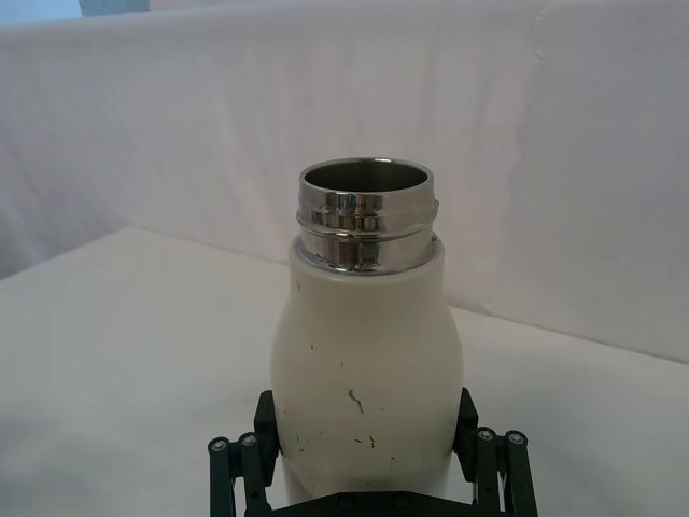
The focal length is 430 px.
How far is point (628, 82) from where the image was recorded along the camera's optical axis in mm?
292

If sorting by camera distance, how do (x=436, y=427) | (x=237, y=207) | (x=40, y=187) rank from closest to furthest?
(x=436, y=427)
(x=237, y=207)
(x=40, y=187)

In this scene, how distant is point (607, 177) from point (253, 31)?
35.2cm

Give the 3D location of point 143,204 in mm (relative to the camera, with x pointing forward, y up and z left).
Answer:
(658, 96, 317)

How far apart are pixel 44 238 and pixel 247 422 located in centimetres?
80.5

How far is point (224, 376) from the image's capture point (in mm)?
390

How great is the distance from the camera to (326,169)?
0.460 feet

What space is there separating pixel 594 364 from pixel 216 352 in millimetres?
353

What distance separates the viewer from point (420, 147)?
1.273 feet

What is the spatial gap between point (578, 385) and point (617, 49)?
0.842 feet

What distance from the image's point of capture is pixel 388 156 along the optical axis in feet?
1.341

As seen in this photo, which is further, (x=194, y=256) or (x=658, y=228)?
(x=194, y=256)

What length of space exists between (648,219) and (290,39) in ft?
1.145

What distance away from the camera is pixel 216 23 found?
1.438 feet

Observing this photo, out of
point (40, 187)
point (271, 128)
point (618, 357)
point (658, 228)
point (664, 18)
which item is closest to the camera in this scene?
point (664, 18)

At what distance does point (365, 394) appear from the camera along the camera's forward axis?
12.7cm

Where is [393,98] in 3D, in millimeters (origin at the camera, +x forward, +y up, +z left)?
(379, 150, -42)

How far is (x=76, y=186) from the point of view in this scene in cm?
72.9

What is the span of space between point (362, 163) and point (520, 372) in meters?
0.298

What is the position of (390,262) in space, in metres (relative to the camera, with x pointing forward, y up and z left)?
(0.116, 0.001, -0.012)

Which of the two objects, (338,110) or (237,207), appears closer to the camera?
(338,110)

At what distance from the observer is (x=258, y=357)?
412 millimetres
